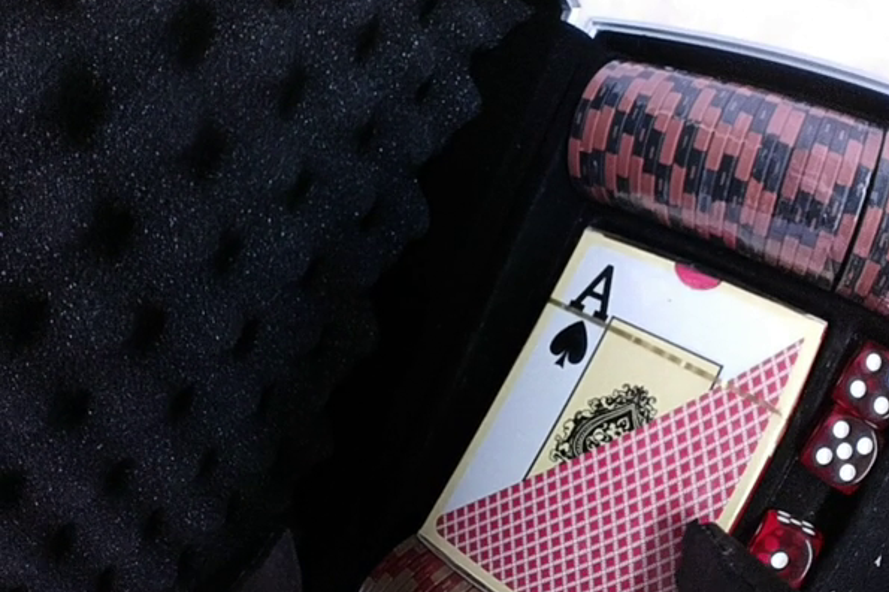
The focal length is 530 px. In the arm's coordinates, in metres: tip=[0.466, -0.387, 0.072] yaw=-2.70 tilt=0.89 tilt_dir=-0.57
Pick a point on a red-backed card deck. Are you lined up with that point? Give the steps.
Red-backed card deck: at (635, 423)
Going straight down, the gripper lands at: (543, 538)
Offset right in the image ≈ 0.021 m
Offset up in the image ≈ 0.026 m
Image right, in the arm's axes = (cos(yaw), sin(yaw)) = (cos(-2.70), sin(-2.70)) = (-0.904, -0.427)
Image up, in the arm's axes = (-sin(yaw), cos(yaw)) = (0.427, -0.904)
Move = offset right × image right + offset up × image up = 0.021 × (-0.904, -0.427) + 0.026 × (0.427, -0.904) = (-0.008, -0.032) m
New position = tip + move = (0.466, -0.387) + (-0.008, -0.032) = (0.458, -0.419) m
Length of the move = √((-0.008)² + (-0.032)²) = 0.033 m
Lined up (within 0.02 m)? 0.033 ≥ 0.02, so no
